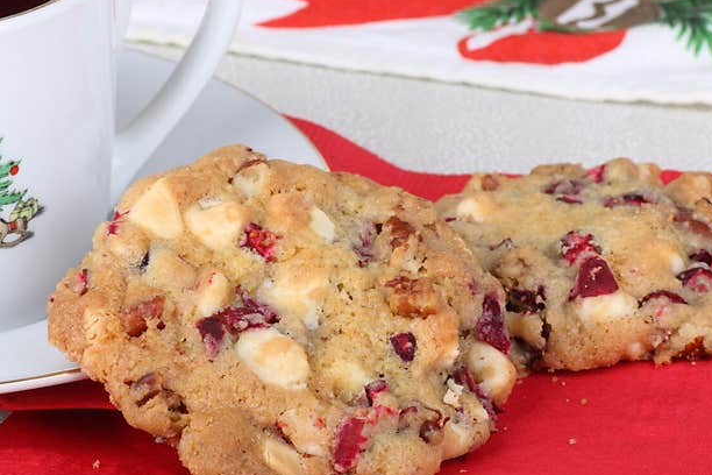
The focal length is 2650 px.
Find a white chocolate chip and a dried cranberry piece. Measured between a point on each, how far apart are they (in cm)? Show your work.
White chocolate chip: pixel (273, 357), depth ≈ 45.9 cm
Dried cranberry piece: pixel (246, 314), depth ≈ 46.7 cm
Offset in the image plane ≈ 0.9 cm
Depth offset = 46.7 - 45.9 = 0.8 cm
Straight-line distance = sqrt(offset in the image plane^2 + depth offset^2) = sqrt(0.9^2 + 0.8^2) = 1.2 cm
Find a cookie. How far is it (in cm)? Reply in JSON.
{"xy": [290, 331], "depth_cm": 46.7}
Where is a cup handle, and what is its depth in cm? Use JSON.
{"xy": [203, 40], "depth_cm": 54.2}
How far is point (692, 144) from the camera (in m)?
0.62
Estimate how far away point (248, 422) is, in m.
0.46
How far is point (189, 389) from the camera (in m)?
0.46
